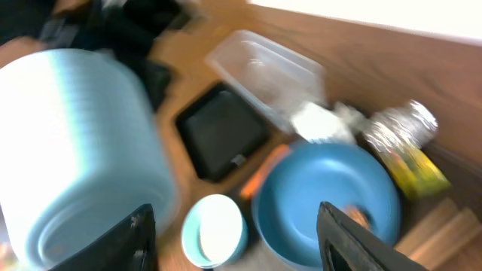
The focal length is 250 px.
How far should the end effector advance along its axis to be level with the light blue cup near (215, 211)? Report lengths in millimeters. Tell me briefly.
Looks like 288 millimetres.

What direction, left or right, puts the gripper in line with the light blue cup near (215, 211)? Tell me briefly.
Going by the photo, left.

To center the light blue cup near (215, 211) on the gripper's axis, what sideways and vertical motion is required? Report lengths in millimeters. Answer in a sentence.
It's 47 millimetres to the left and 253 millimetres down in the gripper's frame.

